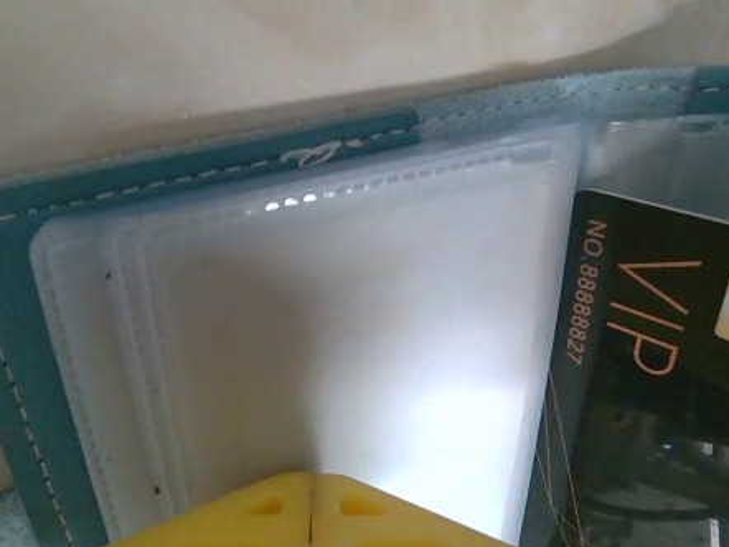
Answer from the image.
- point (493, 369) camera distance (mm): 100
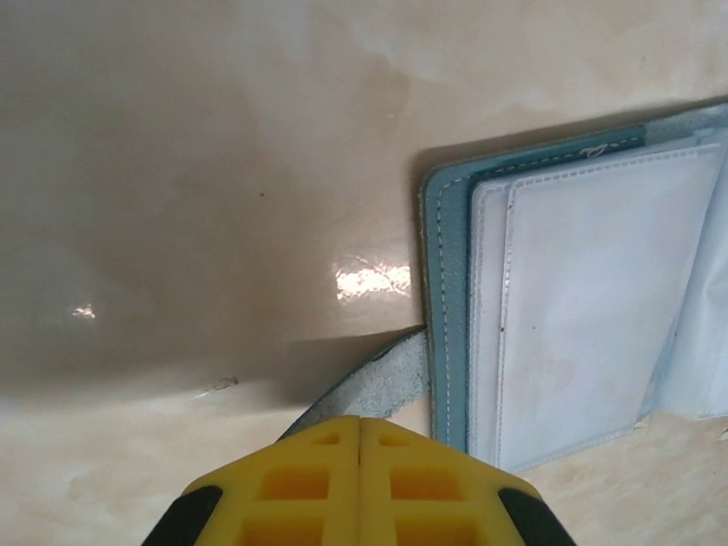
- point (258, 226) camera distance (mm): 90
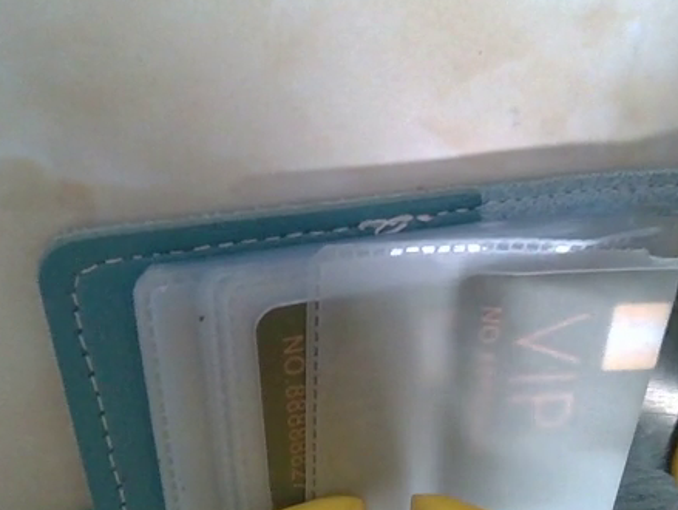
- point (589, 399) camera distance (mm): 91
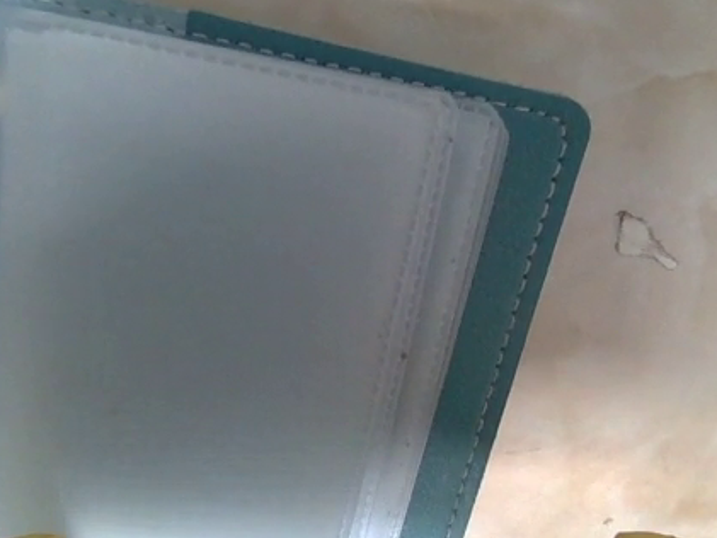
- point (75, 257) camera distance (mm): 83
